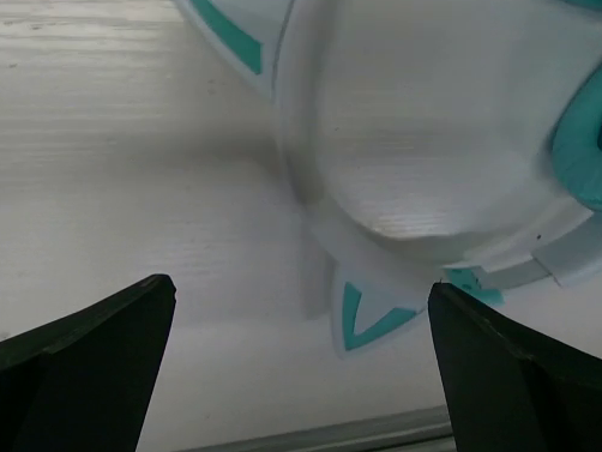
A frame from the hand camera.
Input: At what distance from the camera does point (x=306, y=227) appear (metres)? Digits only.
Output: 0.221
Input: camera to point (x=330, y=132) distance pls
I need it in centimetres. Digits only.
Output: 20.8
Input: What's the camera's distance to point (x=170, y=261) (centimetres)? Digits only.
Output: 21.4
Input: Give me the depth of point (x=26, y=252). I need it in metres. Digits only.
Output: 0.201
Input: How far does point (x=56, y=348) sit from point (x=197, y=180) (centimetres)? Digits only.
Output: 12.1
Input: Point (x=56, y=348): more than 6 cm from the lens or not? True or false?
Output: true
